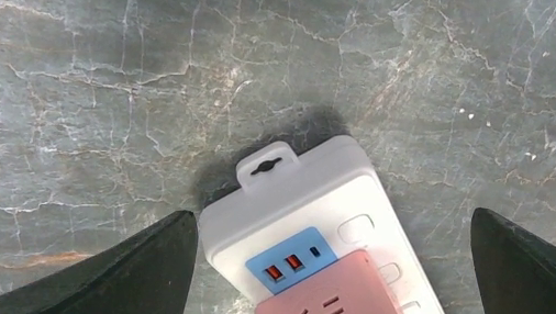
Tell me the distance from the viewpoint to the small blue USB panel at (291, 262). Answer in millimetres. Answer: About 211 mm
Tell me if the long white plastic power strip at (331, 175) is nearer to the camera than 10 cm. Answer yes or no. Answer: No
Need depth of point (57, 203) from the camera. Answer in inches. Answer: About 7.9 in
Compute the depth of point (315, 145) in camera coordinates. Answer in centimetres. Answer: About 21.3 cm
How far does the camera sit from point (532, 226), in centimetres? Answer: About 29.2 cm
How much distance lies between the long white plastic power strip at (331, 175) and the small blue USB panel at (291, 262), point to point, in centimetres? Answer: About 4.7 cm
